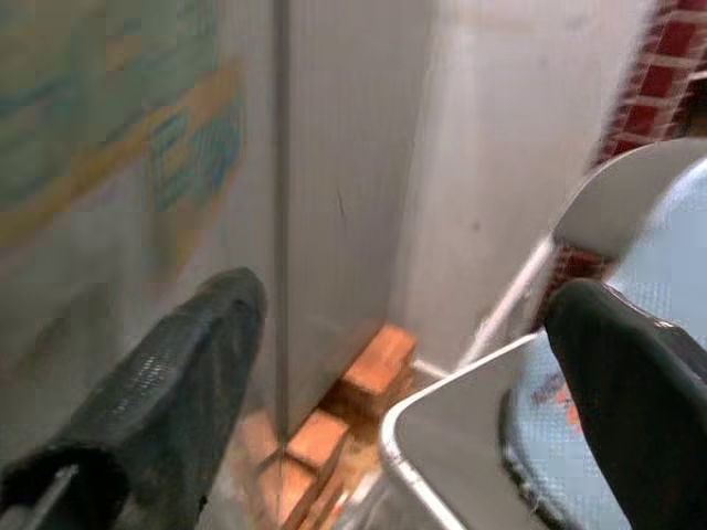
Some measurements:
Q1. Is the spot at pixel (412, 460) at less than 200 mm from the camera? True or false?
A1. False

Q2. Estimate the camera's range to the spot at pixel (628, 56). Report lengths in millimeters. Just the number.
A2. 614

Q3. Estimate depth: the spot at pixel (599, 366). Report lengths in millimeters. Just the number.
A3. 81

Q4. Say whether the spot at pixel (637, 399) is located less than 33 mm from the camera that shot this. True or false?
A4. False

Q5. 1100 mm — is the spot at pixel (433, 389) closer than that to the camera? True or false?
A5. True

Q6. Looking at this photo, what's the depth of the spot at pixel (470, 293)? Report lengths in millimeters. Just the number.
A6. 912

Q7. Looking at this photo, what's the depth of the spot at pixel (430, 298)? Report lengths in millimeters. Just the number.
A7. 965

